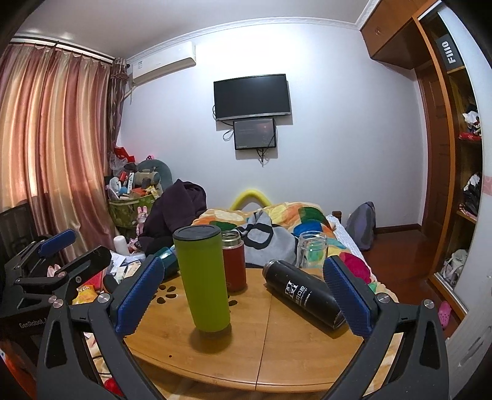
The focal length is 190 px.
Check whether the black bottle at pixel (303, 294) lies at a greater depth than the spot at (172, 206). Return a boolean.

False

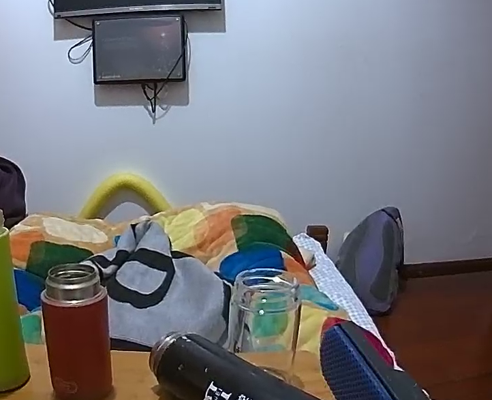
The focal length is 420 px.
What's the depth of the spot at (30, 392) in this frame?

Depth: 34.4 centimetres.

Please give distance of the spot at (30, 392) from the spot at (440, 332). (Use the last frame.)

My estimate is 176.2 centimetres.

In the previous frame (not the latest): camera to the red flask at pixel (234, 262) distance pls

The camera is 37.0 centimetres from the red flask at pixel (234, 262).

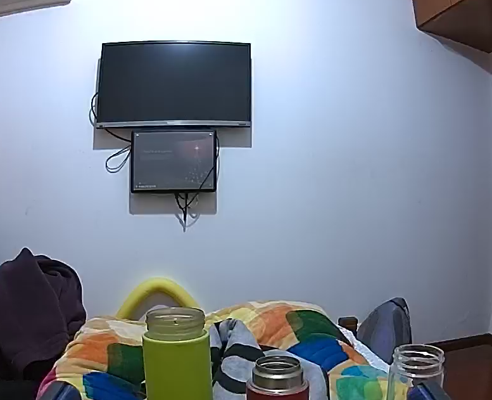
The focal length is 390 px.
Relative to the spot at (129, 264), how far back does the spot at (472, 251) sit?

By about 39.9 centimetres.

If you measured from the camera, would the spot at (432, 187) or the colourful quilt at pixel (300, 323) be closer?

It's the colourful quilt at pixel (300, 323).

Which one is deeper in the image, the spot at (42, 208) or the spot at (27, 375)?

The spot at (42, 208) is farther.

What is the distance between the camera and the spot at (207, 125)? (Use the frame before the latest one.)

186.6 centimetres or so.

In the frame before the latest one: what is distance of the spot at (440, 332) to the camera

Close to 167.2 centimetres.

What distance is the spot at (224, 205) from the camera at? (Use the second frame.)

Somewhere near 118.3 centimetres.

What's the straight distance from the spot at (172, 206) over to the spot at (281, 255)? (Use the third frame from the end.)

It's about 76.2 centimetres.

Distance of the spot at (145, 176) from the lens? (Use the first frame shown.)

Approximately 186.6 centimetres.

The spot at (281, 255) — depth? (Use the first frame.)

About 61.5 centimetres from the camera.

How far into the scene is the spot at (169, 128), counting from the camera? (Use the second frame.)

Estimated at 184.3 centimetres.

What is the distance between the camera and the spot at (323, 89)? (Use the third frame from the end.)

It's about 154.5 centimetres away.

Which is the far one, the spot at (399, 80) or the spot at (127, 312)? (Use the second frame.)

The spot at (399, 80) is more distant.

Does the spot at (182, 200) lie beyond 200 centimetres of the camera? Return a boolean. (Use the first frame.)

False

